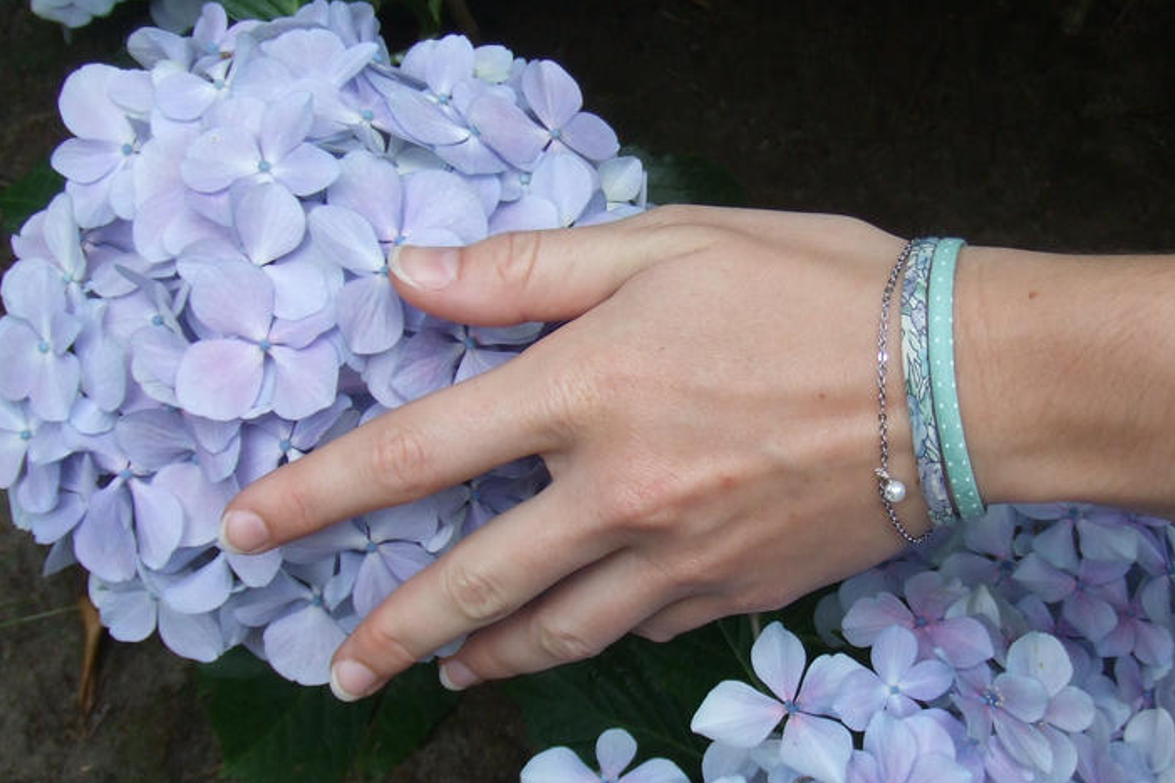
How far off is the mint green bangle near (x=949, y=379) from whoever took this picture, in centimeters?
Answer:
44.8 centimeters.
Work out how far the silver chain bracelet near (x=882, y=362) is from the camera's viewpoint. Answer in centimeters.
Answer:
45.3 centimeters.
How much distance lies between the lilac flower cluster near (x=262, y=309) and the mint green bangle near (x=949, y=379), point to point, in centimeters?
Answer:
16.0 centimeters.
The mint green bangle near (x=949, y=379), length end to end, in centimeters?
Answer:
6.6 centimeters.
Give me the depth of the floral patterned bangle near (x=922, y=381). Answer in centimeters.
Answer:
44.9 centimeters.
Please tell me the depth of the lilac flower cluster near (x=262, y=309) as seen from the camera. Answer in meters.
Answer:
0.428 meters.
